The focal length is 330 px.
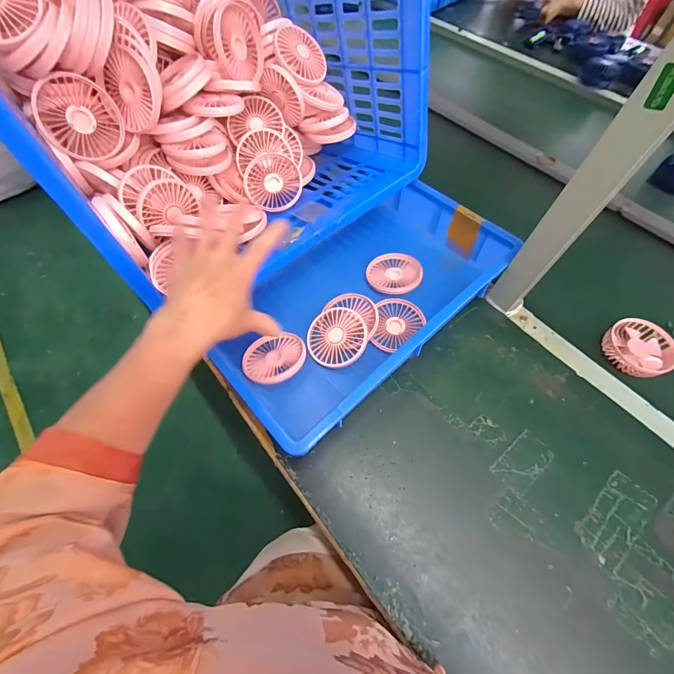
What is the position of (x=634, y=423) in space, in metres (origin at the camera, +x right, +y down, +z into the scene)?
(0.394, 0.115, 0.435)

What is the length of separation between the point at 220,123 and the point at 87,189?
213 mm

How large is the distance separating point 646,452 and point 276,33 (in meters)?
0.762

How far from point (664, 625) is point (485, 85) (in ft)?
4.312

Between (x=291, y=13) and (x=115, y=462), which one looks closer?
(x=115, y=462)

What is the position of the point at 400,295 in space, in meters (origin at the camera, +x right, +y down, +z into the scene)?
(0.098, -0.064, 0.509)

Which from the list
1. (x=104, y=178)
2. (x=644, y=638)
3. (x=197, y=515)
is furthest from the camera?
(x=197, y=515)

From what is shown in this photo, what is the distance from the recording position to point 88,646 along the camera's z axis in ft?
0.539

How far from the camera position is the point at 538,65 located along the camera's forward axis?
935 millimetres

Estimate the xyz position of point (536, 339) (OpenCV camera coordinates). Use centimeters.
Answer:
(30.2, 0.3, 49.8)

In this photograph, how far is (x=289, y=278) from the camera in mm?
541

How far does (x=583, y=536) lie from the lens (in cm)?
37.5

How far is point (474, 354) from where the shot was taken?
48.2 cm

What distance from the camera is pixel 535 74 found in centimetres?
95.7

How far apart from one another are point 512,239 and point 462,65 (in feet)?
3.052

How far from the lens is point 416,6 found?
392 mm

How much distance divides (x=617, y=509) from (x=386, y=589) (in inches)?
11.25

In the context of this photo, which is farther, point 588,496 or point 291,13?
point 291,13

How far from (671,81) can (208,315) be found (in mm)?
412

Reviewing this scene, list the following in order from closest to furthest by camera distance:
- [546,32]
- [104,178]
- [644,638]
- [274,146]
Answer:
[644,638]
[104,178]
[274,146]
[546,32]

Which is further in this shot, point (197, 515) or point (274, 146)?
point (197, 515)

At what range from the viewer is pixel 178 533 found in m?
0.836

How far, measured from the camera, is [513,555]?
369mm
